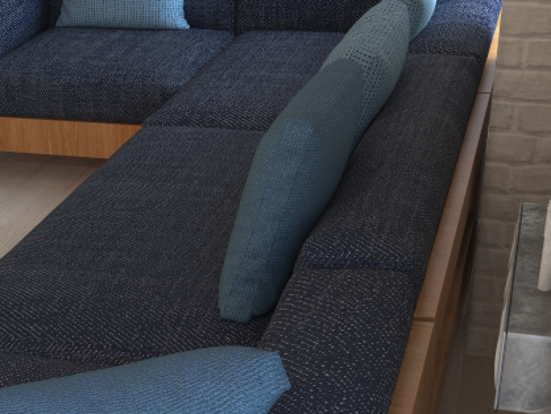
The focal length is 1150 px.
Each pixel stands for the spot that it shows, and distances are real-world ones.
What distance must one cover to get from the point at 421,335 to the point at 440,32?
5.53 feet

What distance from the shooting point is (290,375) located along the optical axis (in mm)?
1618

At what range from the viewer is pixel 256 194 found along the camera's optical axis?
219cm

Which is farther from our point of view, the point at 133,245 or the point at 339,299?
the point at 133,245

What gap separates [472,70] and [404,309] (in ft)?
4.77

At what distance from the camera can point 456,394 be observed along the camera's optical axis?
2826 millimetres

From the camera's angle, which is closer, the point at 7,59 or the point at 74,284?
the point at 74,284

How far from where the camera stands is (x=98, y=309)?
2301 mm

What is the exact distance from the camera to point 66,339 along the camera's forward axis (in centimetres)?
225

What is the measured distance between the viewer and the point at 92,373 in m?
1.52

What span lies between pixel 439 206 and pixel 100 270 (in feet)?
2.36

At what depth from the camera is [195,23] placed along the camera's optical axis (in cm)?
472

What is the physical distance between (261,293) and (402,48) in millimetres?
1015

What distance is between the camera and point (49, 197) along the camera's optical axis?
13.5 ft

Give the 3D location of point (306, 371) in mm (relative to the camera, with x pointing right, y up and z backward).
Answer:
(45, -232, -1623)

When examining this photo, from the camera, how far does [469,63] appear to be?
3.21 metres

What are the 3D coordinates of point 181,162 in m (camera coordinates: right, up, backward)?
(-0.25, 0.12, -3.12)

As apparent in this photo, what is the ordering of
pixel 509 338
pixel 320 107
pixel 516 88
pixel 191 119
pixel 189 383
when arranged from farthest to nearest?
pixel 191 119 → pixel 516 88 → pixel 320 107 → pixel 189 383 → pixel 509 338

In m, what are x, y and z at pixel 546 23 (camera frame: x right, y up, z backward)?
(0.59, 0.40, -2.70)

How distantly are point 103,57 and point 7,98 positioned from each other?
38 centimetres

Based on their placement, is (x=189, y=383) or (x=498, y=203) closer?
(x=189, y=383)

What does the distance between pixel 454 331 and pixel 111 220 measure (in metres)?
0.87

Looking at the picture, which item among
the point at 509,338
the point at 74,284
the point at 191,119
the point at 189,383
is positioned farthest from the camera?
the point at 191,119
